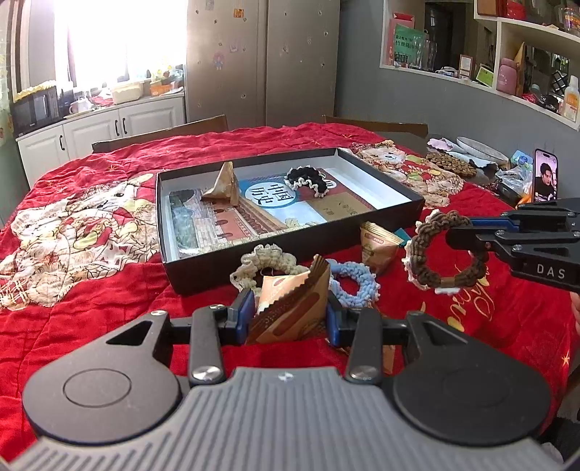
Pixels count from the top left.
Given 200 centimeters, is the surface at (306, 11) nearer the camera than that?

yes

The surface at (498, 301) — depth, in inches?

8.5 inches

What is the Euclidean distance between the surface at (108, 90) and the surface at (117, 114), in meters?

0.351 meters

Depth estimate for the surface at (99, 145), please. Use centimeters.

65.8 centimeters

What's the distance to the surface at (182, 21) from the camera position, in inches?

42.2 inches

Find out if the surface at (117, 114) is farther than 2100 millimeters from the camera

no

